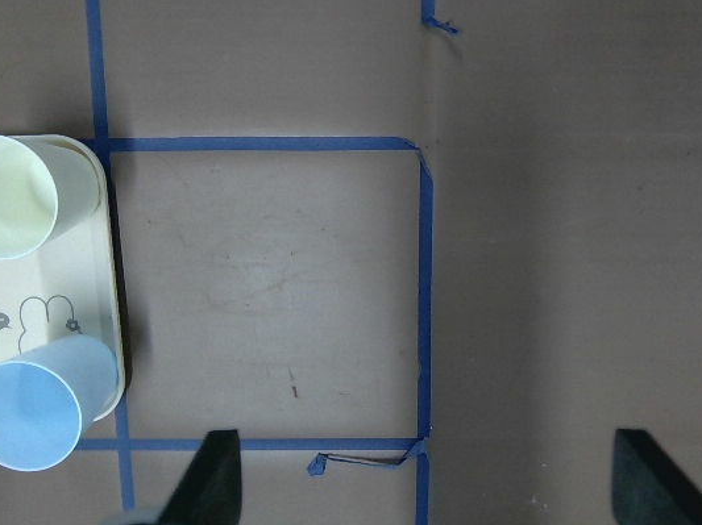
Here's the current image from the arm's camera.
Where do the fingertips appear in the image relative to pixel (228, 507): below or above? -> above
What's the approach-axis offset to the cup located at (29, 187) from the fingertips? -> about 302 mm
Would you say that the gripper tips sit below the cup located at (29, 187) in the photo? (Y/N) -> Y
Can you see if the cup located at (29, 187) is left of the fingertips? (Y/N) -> Y
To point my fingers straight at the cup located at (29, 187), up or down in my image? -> up
